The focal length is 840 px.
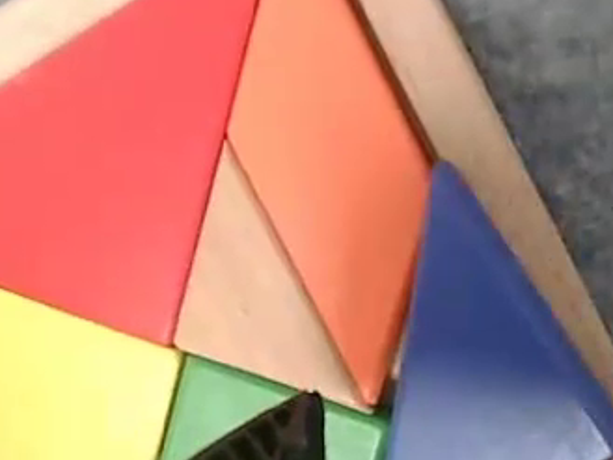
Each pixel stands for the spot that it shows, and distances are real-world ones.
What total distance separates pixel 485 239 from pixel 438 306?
1.3cm

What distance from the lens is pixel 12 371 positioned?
16.1 cm

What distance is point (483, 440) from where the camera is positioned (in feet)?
0.430

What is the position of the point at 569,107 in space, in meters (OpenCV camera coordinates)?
(0.041, -0.019, 0.130)

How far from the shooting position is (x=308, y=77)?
0.135 m

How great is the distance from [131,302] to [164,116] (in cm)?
3.3

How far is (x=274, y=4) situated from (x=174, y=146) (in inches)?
1.14

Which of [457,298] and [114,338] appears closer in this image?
[457,298]

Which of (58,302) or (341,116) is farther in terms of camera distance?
(58,302)

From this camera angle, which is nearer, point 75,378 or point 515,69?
point 515,69

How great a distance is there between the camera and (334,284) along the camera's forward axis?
0.139 m

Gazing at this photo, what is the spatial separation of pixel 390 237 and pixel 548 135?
30 millimetres

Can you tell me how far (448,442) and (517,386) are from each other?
15mm

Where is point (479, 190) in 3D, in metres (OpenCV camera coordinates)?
(0.026, -0.006, 0.128)

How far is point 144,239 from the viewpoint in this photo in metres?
0.149

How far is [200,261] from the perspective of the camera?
14.7cm

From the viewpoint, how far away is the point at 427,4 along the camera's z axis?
0.415 ft

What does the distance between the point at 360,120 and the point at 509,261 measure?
0.032 metres

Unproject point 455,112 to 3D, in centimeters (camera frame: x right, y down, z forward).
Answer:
(2.2, -1.8, 12.7)

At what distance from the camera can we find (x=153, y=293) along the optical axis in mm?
150

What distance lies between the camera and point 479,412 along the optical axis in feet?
0.429
